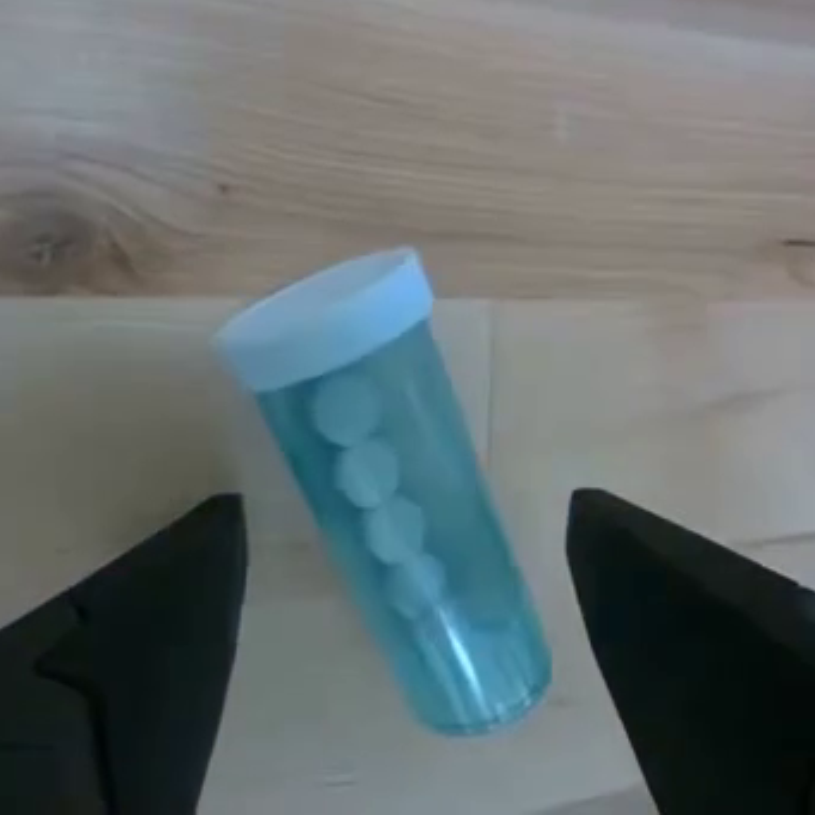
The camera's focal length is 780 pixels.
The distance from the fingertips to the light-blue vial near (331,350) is 1.2 in.
